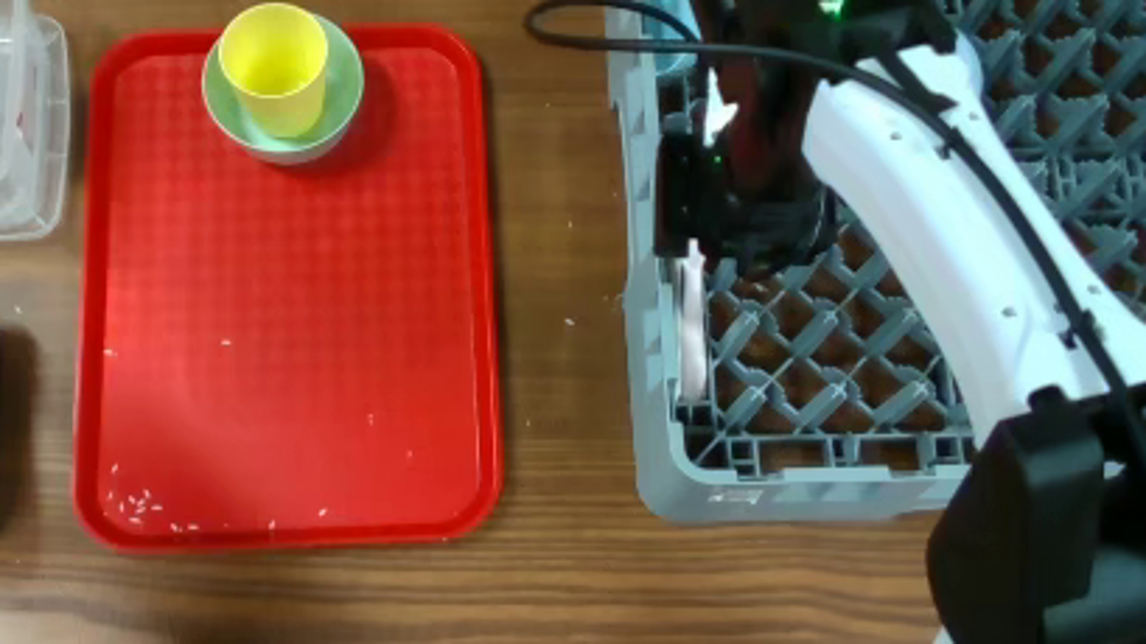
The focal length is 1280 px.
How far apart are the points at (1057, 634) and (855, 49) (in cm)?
25.2
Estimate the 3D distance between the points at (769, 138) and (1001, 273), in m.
0.177
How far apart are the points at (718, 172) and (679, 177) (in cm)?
3.9
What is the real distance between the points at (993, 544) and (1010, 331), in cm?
7.8
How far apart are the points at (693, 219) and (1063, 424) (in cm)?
31.5
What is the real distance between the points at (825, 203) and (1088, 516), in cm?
32.6
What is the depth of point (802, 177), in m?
0.659
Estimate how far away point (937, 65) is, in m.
0.543
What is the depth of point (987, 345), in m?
0.476
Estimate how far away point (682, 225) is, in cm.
73.1
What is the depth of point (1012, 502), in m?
0.445
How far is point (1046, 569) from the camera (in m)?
0.454
